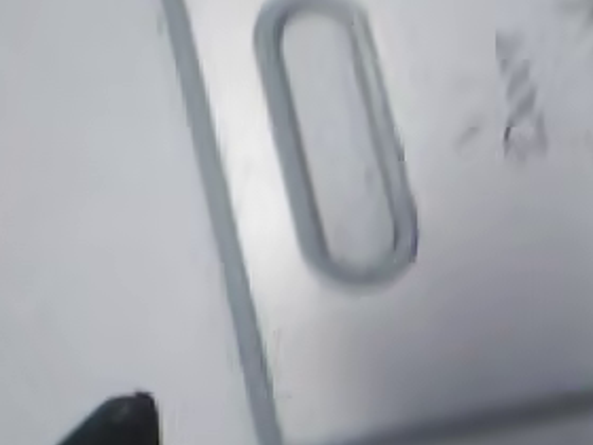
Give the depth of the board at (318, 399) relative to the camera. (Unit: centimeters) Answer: 35.2 centimeters
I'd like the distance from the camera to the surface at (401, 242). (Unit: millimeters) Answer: 353 millimeters
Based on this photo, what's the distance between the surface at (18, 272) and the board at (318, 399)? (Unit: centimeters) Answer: 11.4 centimeters
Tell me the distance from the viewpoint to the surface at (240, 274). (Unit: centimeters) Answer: 36.0 centimeters
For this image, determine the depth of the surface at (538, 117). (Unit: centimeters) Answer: 35.1 centimeters
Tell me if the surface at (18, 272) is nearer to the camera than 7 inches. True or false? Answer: False
